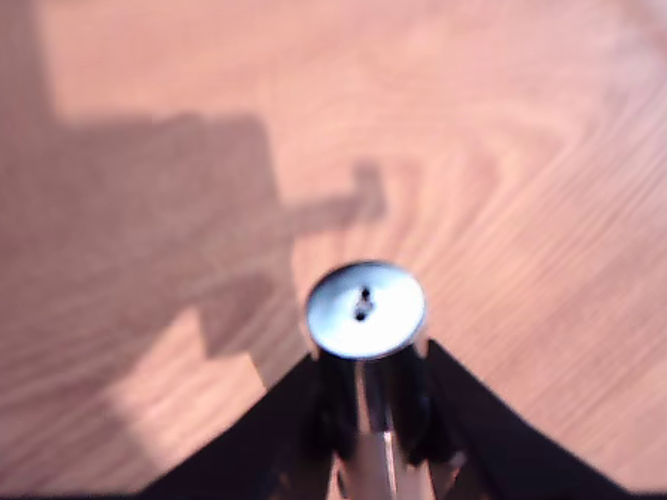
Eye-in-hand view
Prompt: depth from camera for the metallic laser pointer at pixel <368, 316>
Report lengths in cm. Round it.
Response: 9 centimetres

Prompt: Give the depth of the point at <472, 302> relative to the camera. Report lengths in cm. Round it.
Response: 23 centimetres

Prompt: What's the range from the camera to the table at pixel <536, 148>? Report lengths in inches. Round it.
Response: 10 inches

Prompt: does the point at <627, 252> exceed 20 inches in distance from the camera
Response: no

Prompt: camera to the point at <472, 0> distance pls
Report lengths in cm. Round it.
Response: 23 centimetres

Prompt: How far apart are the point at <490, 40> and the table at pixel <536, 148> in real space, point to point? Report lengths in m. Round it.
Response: 0.04 metres

